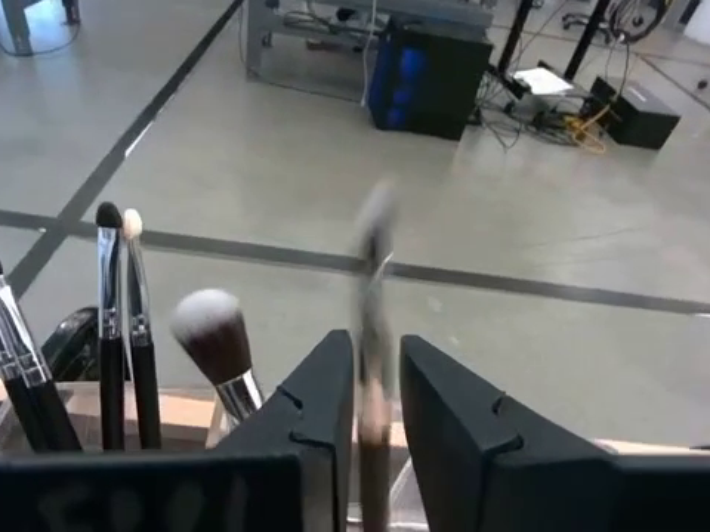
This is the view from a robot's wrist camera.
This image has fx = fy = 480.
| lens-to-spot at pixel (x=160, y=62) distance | 2.51 m |
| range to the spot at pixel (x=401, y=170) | 2.08 m |
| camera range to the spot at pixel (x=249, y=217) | 1.65 m |
